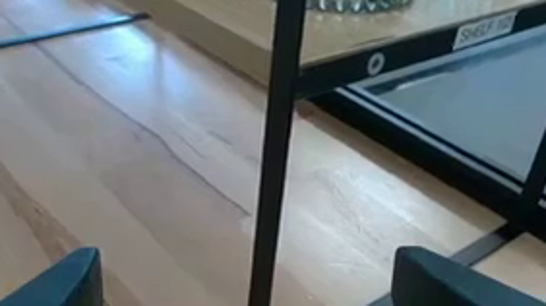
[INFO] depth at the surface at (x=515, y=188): 38.8 centimetres
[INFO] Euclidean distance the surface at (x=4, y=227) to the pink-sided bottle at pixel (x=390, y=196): can't see any pink-sided bottle
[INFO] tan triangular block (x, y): tan triangular block not visible
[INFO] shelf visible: yes
